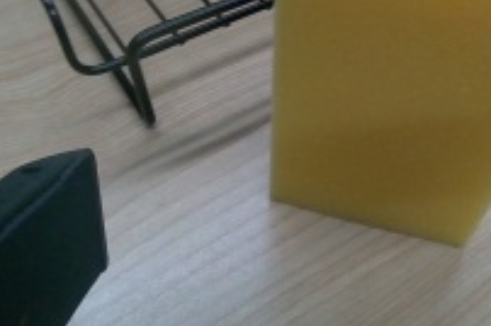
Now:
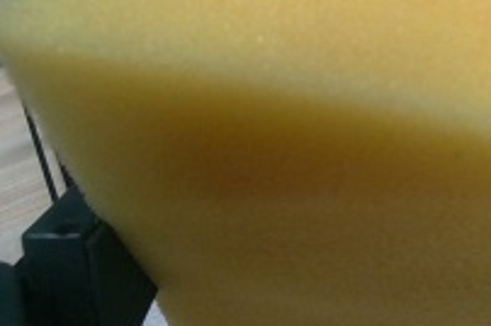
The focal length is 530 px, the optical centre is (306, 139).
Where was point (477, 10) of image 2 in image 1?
out of view
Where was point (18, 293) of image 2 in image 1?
on the gripper
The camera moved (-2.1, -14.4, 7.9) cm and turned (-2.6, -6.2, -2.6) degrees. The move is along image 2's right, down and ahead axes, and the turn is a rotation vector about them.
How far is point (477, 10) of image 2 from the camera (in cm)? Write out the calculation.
In image 1: out of view, so can't triangulate
Estimated depth ≈ 3.6 cm
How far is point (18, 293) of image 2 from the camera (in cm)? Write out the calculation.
In image 1: it moves with the camera, so can't triangulate
Estimated depth ≈ 6.4 cm
